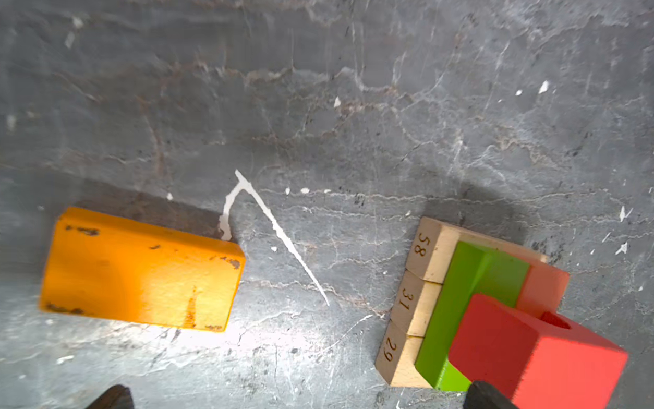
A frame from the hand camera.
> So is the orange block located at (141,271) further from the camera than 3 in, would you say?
Yes.
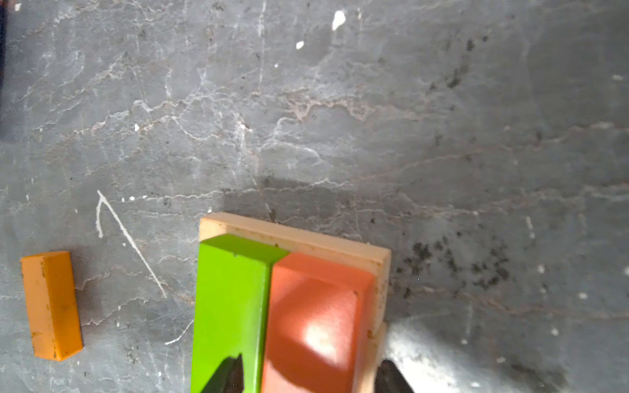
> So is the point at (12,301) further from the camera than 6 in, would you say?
Yes.
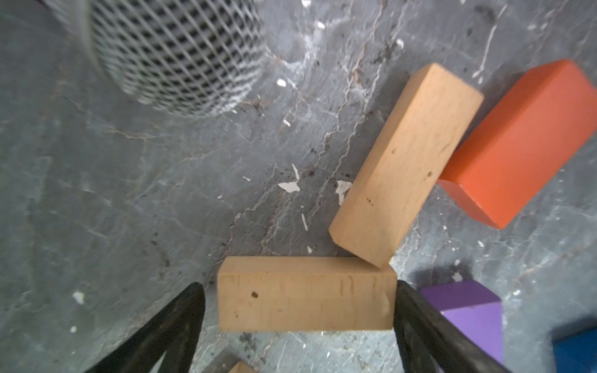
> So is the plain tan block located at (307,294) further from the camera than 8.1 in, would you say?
No.
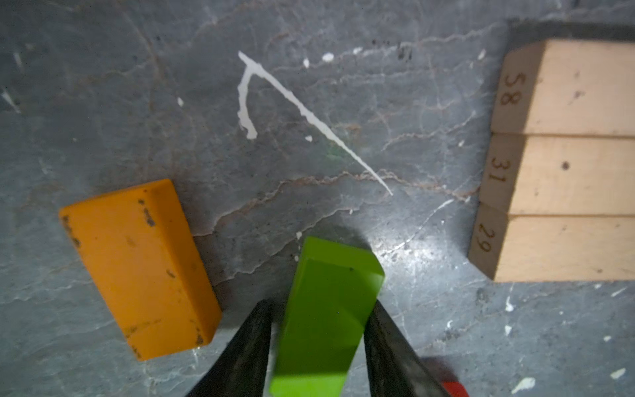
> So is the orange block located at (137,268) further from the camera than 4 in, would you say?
No.
